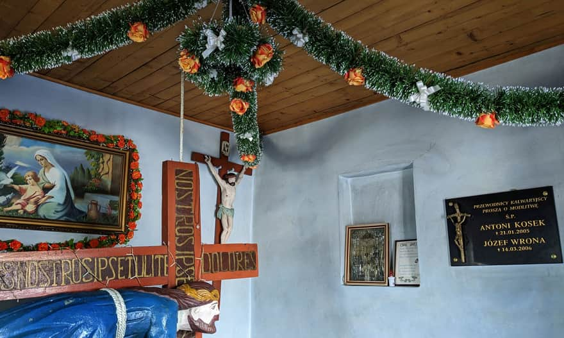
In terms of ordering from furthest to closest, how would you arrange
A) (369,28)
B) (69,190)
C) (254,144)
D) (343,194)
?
(343,194)
(69,190)
(369,28)
(254,144)

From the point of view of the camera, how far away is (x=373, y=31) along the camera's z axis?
2.42 m

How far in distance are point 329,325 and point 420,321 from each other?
2.35 feet

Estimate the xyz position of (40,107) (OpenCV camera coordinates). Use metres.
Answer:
(-1.50, -0.38, 2.89)

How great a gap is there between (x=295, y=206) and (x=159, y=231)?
1081 millimetres

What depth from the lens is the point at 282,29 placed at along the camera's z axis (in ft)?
4.83

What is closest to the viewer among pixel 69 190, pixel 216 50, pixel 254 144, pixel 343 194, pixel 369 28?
pixel 216 50

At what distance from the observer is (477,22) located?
233cm

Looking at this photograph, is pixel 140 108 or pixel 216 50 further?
pixel 140 108

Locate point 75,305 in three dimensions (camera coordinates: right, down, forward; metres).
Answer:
(-0.64, 0.42, 1.45)

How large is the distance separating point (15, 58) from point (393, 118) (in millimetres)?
2337

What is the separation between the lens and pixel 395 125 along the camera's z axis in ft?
10.6

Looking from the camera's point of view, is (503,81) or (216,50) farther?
(503,81)

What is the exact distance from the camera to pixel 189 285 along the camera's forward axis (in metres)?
1.83

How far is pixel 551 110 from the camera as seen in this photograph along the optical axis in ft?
4.91

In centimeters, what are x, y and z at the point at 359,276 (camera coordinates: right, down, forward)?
(54, 75, 324)

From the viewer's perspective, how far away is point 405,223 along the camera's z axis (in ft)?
10.4

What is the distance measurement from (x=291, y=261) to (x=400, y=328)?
1.02m

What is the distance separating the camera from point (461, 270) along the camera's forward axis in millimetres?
2715

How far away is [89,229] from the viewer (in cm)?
295

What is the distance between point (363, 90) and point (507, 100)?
171 centimetres

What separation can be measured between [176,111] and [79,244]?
4.03 ft

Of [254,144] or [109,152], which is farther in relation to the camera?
[109,152]
